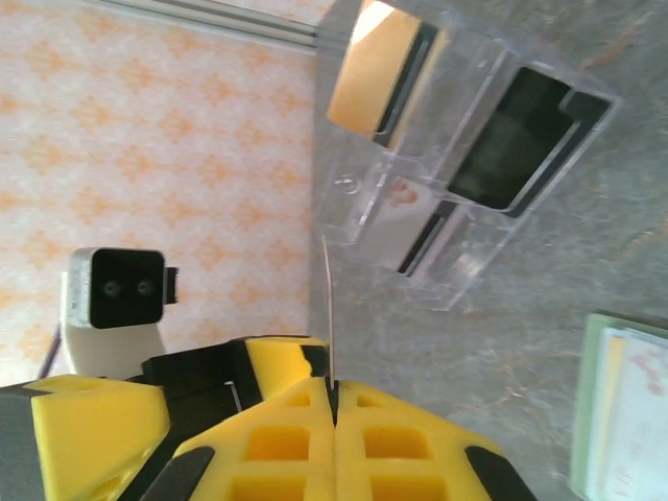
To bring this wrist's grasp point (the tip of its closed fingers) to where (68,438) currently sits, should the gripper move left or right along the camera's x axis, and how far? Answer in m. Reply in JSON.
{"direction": "left", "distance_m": 0.081}

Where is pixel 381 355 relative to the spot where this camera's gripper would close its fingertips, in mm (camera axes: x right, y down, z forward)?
(48, 85, 359)

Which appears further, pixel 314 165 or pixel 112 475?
pixel 314 165

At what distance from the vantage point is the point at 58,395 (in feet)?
0.415

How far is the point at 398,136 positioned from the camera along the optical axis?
29.5cm

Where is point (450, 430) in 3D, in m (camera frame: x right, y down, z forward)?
(0.019, 0.030, 0.067)

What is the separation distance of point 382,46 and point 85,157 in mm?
561

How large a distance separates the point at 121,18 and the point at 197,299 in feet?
1.538

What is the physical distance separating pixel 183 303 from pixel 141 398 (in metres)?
0.594

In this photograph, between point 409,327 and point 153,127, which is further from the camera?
point 153,127

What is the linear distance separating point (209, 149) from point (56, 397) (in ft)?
2.060

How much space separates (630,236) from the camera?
0.687 ft

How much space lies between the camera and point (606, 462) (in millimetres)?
216

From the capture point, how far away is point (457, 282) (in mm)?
334

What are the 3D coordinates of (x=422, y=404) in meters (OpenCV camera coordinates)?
(0.078, 0.146, 0.378)

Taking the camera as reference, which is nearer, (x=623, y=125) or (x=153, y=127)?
(x=623, y=125)

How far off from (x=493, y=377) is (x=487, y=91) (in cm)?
19.7

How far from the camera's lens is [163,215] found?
674 mm

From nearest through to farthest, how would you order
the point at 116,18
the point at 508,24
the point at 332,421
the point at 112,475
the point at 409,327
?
the point at 332,421 → the point at 112,475 → the point at 508,24 → the point at 409,327 → the point at 116,18

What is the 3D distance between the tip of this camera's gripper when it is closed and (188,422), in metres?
0.161

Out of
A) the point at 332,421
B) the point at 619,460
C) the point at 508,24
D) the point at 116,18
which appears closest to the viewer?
the point at 332,421

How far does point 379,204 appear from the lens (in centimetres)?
31.8

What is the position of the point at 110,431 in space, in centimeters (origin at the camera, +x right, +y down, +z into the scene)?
(-7.0, 5.7, 12.4)

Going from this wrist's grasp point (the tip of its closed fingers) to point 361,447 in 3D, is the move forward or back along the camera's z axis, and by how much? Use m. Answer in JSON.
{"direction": "back", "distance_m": 0.031}

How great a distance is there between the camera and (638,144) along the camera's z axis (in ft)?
0.679

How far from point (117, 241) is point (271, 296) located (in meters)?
0.269

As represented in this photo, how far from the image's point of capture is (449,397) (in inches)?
13.48
